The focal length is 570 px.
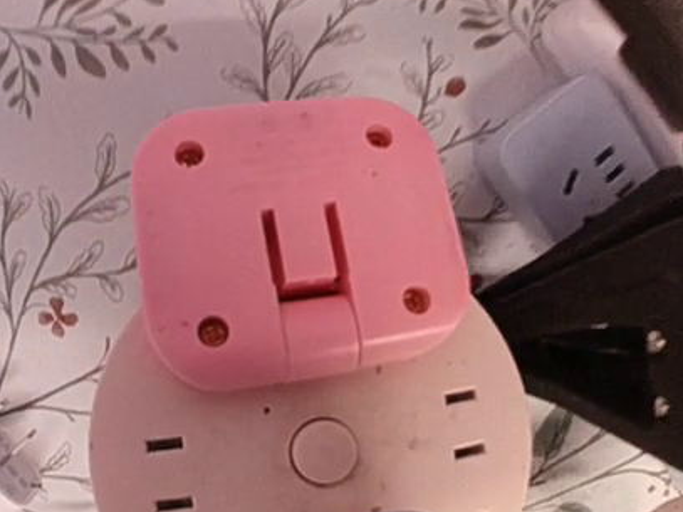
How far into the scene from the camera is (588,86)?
15.7cm

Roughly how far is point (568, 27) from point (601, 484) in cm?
17.4

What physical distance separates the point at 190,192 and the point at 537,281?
0.092m

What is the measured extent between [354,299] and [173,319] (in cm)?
3.0

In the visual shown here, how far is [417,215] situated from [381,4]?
0.103 meters

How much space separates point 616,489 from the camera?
20.0 cm

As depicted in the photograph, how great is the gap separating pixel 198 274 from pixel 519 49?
0.465 ft

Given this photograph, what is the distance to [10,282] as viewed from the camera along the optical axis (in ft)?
0.521

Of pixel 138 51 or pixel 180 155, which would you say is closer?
pixel 180 155

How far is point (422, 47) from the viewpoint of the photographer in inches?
6.90

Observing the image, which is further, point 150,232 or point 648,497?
point 648,497

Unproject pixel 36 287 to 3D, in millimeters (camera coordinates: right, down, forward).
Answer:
(-95, 9, 160)

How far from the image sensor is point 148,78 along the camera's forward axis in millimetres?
162

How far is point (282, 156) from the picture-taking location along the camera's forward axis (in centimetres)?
10.1

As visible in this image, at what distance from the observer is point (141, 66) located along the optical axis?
0.529 ft

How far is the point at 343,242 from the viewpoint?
9.8cm

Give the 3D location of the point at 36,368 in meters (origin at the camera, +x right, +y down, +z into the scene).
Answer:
(-0.097, 0.034, 0.161)

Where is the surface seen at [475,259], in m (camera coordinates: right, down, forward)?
(0.043, 0.001, 0.182)

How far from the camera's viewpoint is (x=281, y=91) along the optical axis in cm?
16.9

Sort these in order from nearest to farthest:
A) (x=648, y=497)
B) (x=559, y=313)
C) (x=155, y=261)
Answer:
(x=155, y=261)
(x=559, y=313)
(x=648, y=497)

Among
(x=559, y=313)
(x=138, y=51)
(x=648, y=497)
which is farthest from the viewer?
(x=648, y=497)

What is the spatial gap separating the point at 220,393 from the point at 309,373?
2.0cm

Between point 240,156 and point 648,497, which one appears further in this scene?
point 648,497
